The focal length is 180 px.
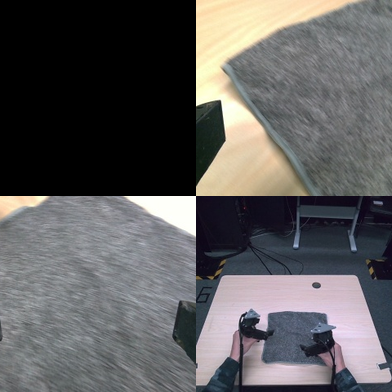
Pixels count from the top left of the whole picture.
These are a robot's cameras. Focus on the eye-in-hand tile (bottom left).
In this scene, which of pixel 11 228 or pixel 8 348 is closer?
pixel 8 348

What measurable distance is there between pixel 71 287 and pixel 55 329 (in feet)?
0.144

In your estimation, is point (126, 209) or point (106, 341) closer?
point (106, 341)

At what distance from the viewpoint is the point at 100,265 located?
18.9 centimetres

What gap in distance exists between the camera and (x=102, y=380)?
5.24 inches

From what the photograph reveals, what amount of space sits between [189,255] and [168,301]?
0.067m

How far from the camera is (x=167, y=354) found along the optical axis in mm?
149

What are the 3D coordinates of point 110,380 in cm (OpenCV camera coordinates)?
(0.9, 6.4, 13.4)

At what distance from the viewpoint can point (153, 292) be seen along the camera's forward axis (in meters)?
0.177

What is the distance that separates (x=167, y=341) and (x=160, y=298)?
40 mm

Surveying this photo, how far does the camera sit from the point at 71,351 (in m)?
0.141

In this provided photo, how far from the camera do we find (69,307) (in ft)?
0.528

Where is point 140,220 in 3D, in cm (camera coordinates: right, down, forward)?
(5.2, -9.1, 23.1)

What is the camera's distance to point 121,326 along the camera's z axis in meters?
0.156

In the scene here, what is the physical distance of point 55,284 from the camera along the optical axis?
0.172m

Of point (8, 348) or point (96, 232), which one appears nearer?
point (8, 348)

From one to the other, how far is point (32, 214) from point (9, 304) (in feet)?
0.447
